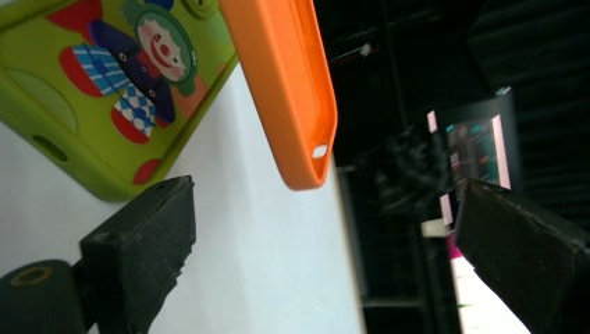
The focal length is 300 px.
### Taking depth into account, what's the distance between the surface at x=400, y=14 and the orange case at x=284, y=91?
About 146.8 cm apart.

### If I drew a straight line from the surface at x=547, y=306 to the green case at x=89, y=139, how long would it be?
Roughly 13.9 cm in a straight line.

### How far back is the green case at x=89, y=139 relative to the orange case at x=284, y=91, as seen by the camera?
My estimate is 2.4 cm.

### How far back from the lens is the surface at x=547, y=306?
The surface at x=547, y=306 sits about 6.3 cm away.

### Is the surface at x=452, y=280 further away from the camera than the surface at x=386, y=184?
yes

